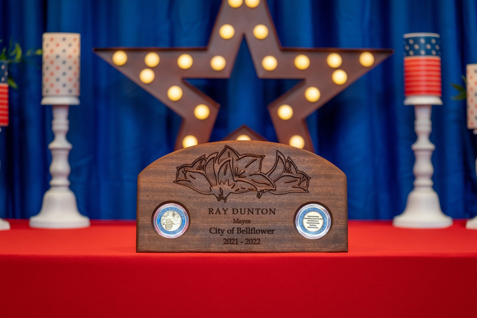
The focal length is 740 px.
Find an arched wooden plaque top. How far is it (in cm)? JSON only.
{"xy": [242, 200], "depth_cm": 106.9}
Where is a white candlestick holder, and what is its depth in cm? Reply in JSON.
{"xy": [423, 181], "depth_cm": 140.3}
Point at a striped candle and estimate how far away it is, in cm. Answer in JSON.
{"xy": [422, 65], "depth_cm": 138.4}
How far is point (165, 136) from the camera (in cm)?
152.6
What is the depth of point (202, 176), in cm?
107.1
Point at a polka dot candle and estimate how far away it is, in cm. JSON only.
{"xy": [60, 67], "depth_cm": 137.6}
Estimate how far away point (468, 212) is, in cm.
154.1
